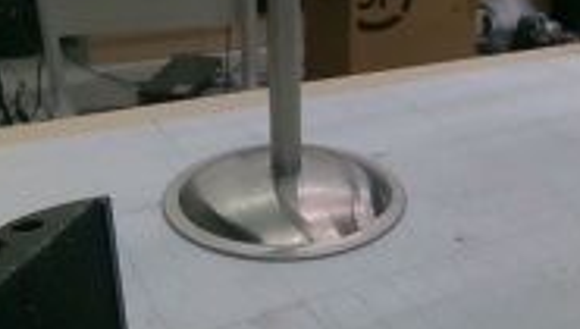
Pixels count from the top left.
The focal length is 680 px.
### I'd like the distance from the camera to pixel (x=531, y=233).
approximately 39.2 centimetres

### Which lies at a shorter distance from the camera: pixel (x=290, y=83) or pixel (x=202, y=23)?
pixel (x=290, y=83)

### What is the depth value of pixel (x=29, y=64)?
approximately 276.7 centimetres

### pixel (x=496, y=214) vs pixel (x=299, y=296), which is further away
pixel (x=496, y=214)

